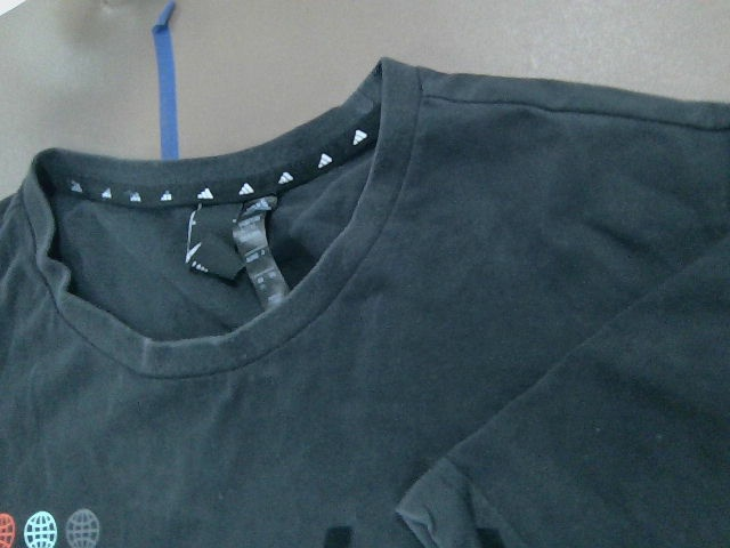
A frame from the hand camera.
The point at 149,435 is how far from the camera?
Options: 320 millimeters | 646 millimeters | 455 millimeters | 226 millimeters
226 millimeters
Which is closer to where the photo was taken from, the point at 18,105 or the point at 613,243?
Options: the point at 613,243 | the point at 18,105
the point at 613,243
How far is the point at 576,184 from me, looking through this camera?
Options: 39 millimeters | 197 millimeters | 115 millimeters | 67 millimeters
197 millimeters
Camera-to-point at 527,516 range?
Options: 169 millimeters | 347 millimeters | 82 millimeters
169 millimeters
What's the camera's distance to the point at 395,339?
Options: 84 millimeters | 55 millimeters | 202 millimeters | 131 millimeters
202 millimeters
